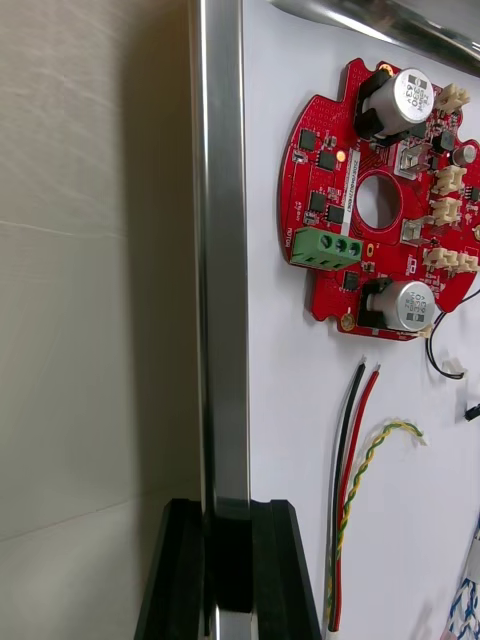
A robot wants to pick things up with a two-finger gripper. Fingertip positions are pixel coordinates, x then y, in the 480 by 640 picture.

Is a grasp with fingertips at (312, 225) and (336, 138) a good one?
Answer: No

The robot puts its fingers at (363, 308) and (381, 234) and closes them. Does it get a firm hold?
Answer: No

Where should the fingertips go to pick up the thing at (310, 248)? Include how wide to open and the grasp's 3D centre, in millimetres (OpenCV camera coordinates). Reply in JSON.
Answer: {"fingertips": [[308, 290], [328, 209]], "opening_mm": 37, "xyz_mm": [38, -30, 172]}

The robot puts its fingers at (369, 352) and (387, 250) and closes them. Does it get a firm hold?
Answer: Yes

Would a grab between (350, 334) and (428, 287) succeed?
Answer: Yes

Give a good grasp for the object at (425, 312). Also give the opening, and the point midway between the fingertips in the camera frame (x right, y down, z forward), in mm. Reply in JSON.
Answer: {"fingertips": [[391, 347], [410, 257]], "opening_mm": 45, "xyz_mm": [83, -8, 192]}

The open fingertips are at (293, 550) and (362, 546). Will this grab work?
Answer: No

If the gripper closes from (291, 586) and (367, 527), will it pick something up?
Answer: Yes

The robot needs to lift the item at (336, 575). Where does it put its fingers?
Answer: [[308, 585], [358, 543]]

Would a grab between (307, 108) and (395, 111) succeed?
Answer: No

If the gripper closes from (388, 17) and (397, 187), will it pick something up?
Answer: Yes

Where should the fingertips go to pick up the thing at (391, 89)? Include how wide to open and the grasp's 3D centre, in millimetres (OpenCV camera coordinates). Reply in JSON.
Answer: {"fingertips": [[353, 99], [434, 112]], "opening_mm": 46, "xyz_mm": [74, -96, 176]}

